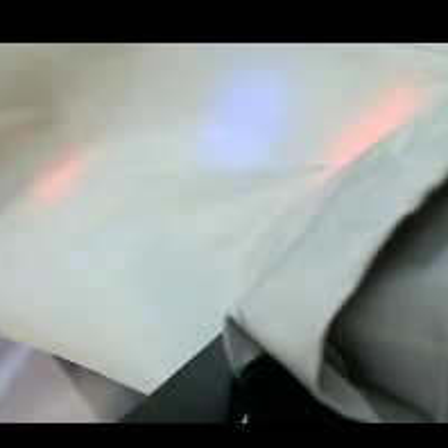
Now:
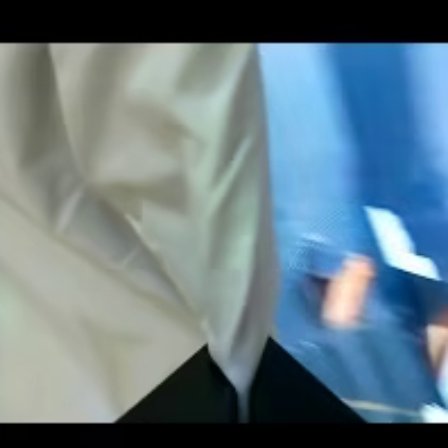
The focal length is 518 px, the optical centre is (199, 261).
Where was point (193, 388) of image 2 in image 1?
on the gripper
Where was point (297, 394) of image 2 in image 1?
on the gripper
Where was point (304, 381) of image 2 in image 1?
on the gripper
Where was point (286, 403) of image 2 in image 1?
on the gripper
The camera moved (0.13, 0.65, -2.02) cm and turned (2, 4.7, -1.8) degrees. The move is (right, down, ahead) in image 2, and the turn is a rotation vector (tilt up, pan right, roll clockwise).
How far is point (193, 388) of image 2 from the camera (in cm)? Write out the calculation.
Same point in image 1: it moves with the camera, so can't triangulate
Depth by eye ≈ 11.8 cm
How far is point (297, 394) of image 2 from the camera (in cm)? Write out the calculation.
Same point in image 1: it moves with the camera, so can't triangulate
Depth by eye ≈ 11.5 cm
